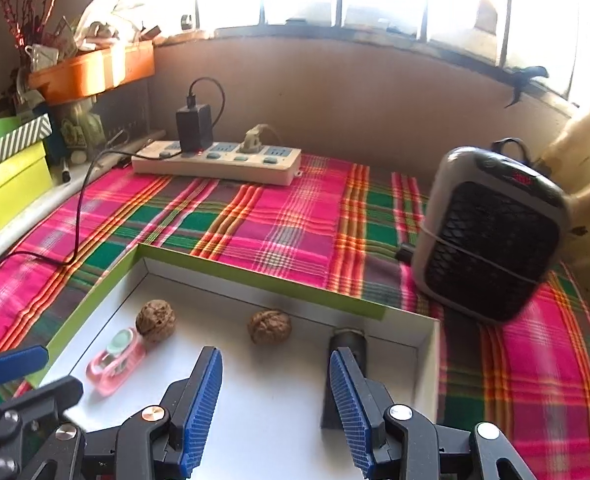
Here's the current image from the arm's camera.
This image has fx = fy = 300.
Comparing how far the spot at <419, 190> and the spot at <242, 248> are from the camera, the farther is the spot at <419, 190>.
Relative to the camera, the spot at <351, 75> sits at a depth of 44.5 cm.
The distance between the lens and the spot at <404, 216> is 35.3 cm.
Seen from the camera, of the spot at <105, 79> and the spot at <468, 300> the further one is the spot at <105, 79>.
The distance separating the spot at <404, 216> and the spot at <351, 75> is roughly 26.3 cm.
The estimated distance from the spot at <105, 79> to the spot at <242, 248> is 41.6 cm.
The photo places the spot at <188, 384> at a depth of 8.5 cm.
